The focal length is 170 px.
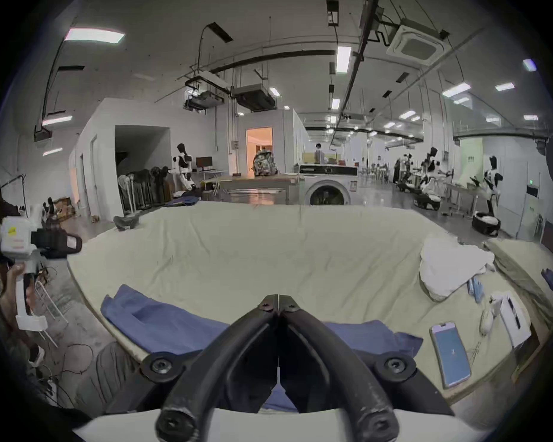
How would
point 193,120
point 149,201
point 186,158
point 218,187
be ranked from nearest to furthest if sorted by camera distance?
point 218,187
point 186,158
point 149,201
point 193,120

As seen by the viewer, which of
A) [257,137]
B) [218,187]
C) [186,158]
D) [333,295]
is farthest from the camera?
[257,137]

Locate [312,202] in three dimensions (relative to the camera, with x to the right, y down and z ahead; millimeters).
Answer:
(366, -190, 1703)

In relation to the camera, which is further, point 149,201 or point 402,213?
point 149,201

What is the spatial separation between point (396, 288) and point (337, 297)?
16.5 centimetres

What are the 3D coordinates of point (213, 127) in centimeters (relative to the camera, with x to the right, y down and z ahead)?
(-250.2, -367.8, 574.1)

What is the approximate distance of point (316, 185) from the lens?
63.00 inches

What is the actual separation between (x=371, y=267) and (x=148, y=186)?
220.84 inches

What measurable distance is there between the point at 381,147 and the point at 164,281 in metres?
8.366

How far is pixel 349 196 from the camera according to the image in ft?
5.101

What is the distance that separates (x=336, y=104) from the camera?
5791 millimetres

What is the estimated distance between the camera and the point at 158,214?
101.5cm

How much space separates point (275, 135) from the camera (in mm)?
6053

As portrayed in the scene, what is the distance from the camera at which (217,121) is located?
5634 millimetres

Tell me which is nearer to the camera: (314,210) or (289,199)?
(314,210)

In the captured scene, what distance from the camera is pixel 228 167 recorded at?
6.111m

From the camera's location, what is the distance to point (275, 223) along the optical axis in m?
0.817

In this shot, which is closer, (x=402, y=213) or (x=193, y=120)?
(x=402, y=213)

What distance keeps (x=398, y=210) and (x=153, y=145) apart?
6.535 meters

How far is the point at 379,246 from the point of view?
0.544m

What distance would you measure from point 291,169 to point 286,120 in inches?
77.20

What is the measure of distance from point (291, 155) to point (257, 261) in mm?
6306

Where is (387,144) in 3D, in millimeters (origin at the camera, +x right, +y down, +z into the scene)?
(4945, -3423, 5982)
